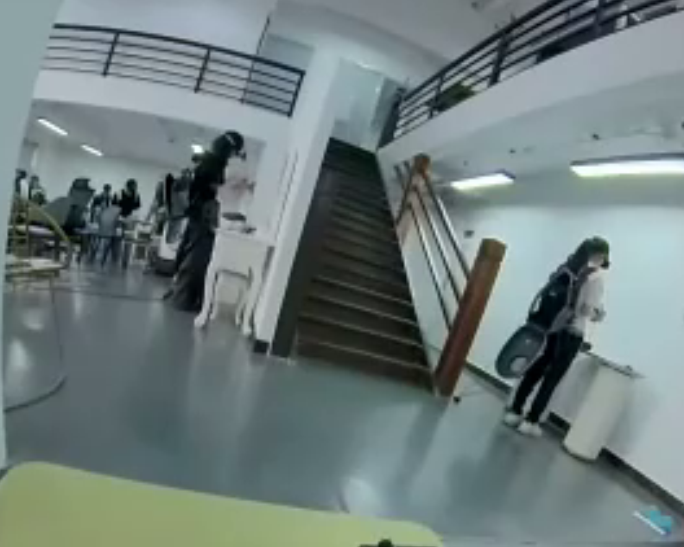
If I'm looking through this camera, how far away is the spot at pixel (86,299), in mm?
about 2730mm
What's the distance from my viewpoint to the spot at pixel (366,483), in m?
about 1.320m
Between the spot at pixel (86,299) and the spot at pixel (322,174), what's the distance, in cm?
about 195.4cm
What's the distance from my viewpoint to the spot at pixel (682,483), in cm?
about 193.5cm
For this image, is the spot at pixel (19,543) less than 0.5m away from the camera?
yes
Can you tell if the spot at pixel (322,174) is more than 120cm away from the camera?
yes
